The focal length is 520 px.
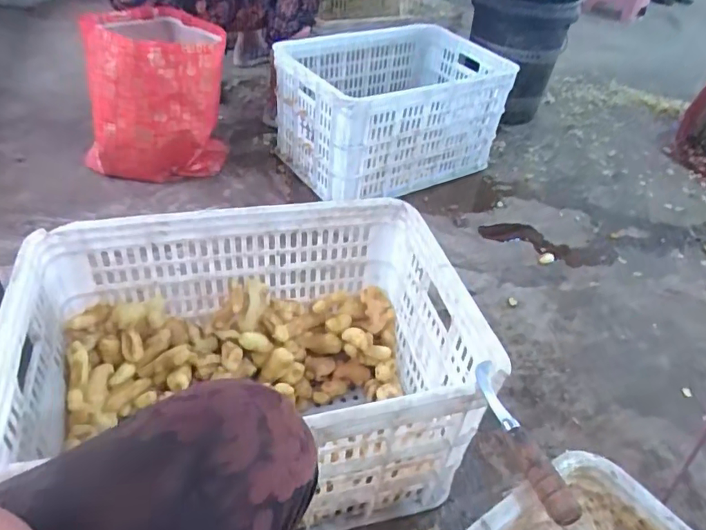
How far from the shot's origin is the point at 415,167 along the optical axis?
4.088ft

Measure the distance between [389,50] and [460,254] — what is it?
573mm

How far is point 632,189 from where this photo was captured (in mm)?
1351

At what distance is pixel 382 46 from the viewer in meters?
1.301

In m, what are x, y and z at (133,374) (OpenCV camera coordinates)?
(-0.313, 0.156, 0.736)

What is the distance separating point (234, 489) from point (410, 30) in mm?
1226

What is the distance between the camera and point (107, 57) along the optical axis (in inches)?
39.58

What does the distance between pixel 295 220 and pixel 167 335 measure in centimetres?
25.7

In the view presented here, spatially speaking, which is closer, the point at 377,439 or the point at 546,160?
the point at 377,439

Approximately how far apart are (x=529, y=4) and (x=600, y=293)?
0.706m

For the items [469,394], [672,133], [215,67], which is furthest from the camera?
[672,133]

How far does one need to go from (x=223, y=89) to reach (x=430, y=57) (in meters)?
0.612

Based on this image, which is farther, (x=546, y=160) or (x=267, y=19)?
(x=546, y=160)

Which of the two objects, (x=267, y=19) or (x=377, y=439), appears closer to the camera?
(x=377, y=439)

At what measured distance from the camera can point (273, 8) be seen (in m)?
1.186

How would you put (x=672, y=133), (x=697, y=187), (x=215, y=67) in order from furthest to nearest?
(x=672, y=133) → (x=697, y=187) → (x=215, y=67)

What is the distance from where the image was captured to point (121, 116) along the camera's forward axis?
1066 millimetres

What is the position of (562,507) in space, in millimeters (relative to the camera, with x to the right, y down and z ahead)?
(170, 197, 420)

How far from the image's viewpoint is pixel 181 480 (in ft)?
1.019

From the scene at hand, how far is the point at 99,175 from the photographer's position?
3.864ft

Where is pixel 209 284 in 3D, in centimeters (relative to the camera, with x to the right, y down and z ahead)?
(-22.0, 3.0, 79.0)

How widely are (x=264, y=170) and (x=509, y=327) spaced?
2.303 ft

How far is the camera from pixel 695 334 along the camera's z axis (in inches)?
39.28
